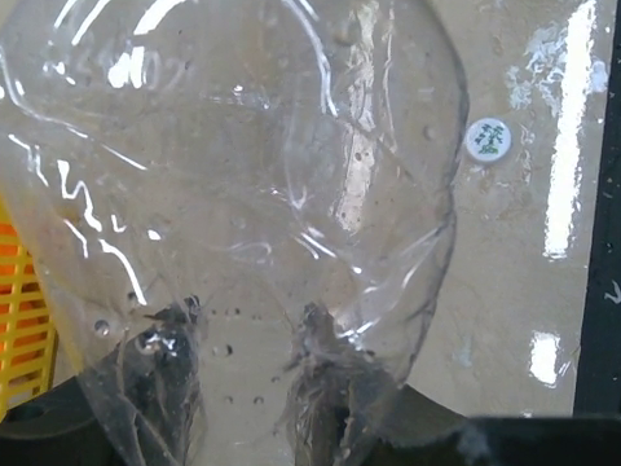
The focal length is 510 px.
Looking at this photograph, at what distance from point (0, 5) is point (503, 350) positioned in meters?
0.52

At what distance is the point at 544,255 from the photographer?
1.112 feet

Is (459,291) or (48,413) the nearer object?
(48,413)

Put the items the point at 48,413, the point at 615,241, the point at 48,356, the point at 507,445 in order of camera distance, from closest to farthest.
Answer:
1. the point at 507,445
2. the point at 48,413
3. the point at 615,241
4. the point at 48,356

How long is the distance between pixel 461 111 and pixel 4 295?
0.35 meters

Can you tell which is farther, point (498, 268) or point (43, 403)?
point (498, 268)

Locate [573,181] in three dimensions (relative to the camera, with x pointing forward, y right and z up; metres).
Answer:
(0.335, 0.170, 0.033)

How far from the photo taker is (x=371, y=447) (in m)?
0.05

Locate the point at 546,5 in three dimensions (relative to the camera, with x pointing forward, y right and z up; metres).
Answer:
(0.339, 0.155, 0.150)

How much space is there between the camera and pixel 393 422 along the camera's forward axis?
0.225 feet

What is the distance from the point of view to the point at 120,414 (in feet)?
0.24

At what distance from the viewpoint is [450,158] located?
36.3 cm

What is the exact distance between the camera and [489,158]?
0.34 meters

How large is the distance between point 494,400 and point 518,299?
7.0 centimetres

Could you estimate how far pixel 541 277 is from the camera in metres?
0.34

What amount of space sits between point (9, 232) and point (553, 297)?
1.236 feet

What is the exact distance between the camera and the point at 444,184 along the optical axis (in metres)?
0.36
